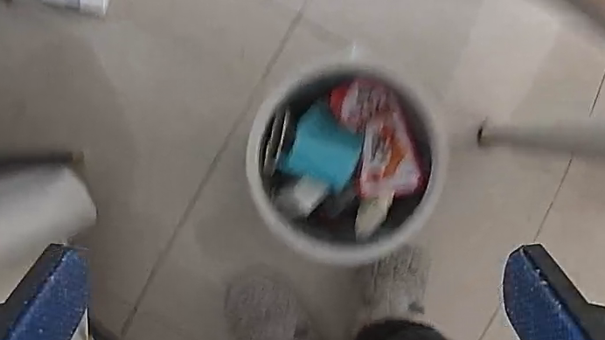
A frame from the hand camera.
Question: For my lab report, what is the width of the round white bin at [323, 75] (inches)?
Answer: 9.8 inches.

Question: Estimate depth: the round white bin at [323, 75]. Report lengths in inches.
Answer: 26.1 inches.

